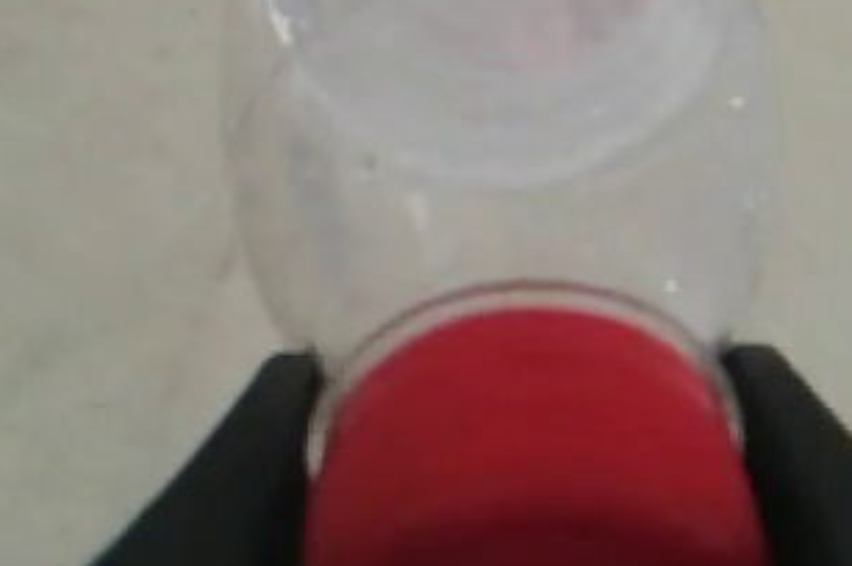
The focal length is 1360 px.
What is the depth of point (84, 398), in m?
0.26
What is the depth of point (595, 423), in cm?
8.8
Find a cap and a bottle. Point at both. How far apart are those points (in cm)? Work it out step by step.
Cap: at (537, 550), depth ≈ 8.4 cm
Bottle: at (556, 384), depth ≈ 9.0 cm
Offset in the image plane ≈ 0.9 cm
Depth offset = 9.0 - 8.4 = 0.6 cm
Distance = sqrt(offset in the image plane^2 + depth offset^2) = sqrt(0.9^2 + 0.6^2) = 1.1 cm
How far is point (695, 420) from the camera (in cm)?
9.2
